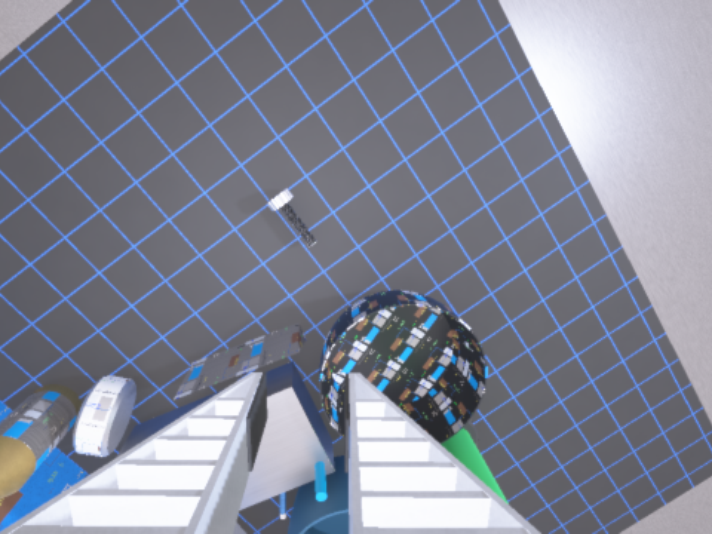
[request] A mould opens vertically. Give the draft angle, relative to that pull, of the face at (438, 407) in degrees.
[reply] 11 degrees
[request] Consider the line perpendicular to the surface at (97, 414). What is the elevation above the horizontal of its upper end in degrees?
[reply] 54 degrees
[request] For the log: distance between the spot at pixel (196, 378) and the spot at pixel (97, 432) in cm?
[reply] 10.9cm
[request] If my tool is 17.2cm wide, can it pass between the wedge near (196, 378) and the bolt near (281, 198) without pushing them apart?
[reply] no
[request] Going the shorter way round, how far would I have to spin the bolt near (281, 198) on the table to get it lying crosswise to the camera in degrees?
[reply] 55 degrees
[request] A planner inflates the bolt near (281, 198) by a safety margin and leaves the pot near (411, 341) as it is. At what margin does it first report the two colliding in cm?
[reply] 8.4cm
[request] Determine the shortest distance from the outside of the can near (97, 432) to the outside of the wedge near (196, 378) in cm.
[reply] 6.1cm
